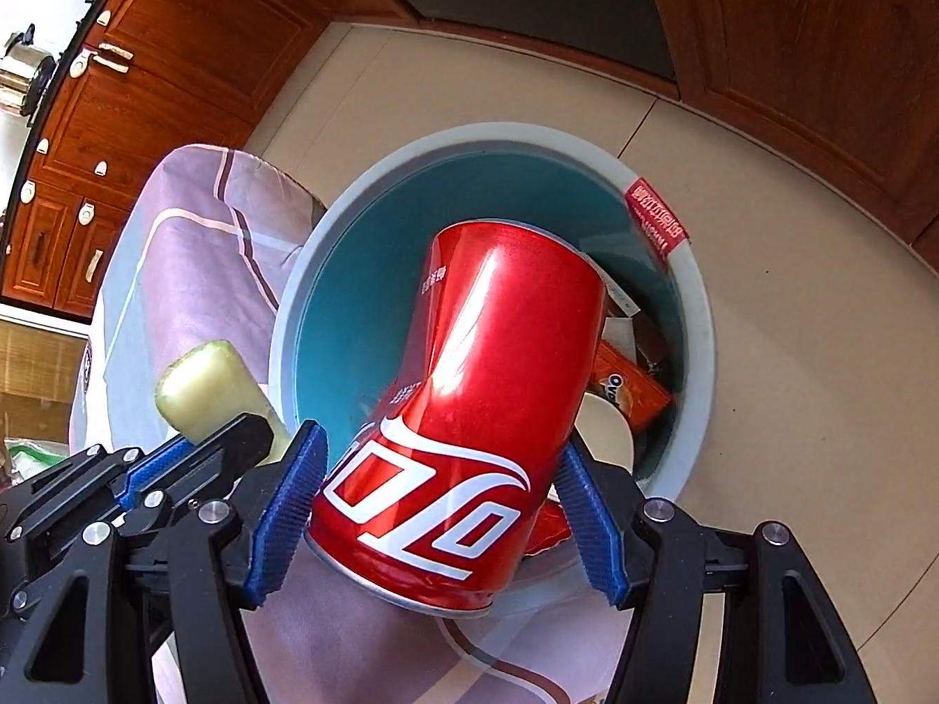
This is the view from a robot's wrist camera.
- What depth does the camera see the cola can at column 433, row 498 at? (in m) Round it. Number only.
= 0.08
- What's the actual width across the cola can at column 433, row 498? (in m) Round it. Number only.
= 0.04
